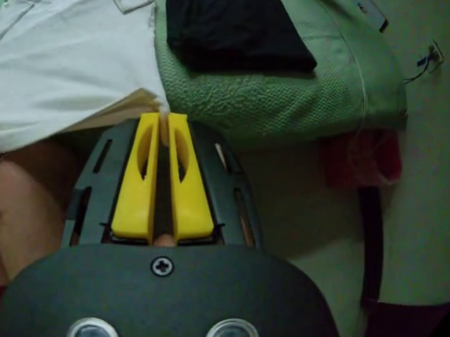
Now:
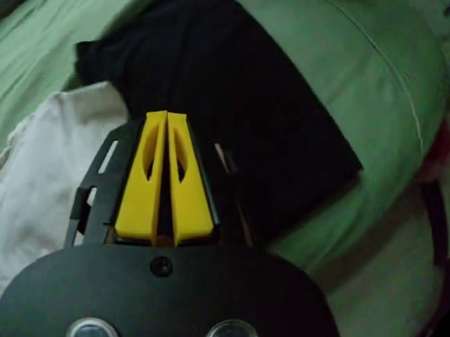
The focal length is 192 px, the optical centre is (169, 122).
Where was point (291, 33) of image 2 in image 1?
[293, 8]
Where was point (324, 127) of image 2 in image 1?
[296, 41]
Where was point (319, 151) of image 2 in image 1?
[291, 47]
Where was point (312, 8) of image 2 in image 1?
[312, 6]
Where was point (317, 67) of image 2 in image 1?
[301, 26]
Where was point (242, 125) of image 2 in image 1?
[251, 19]
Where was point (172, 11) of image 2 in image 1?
out of view
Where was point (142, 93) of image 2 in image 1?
out of view
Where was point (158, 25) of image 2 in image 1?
out of view
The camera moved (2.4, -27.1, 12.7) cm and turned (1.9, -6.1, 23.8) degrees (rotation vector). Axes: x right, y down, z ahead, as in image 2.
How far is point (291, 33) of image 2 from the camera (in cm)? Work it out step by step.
Same point in image 1: (293, 8)
Lens distortion: too large to triangulate
Depth ≈ 26.9 cm
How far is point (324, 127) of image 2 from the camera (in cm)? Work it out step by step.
Same point in image 1: (296, 41)
Lens distortion: too large to triangulate
Depth ≈ 19.5 cm
